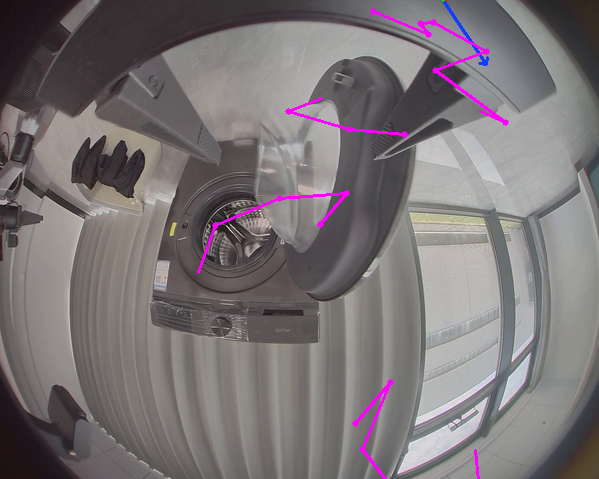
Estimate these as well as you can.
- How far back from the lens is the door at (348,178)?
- About 15.0 cm from the camera.
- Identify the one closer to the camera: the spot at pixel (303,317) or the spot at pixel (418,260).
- I'd say the spot at pixel (303,317).
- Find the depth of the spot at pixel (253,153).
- Around 64.7 cm.
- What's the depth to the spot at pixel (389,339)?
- Roughly 75.5 cm.
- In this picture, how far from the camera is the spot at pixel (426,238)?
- Maybe 125.1 cm.
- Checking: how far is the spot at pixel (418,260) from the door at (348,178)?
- That's roughly 115.9 cm.
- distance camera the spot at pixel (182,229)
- Roughly 52.3 cm.
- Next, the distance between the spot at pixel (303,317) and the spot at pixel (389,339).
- 67.7 cm
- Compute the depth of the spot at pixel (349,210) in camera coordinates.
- The camera is 14.7 cm from the spot at pixel (349,210).
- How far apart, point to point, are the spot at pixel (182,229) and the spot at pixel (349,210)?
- Around 61.3 cm.
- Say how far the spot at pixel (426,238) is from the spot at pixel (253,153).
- 153.1 cm or so.
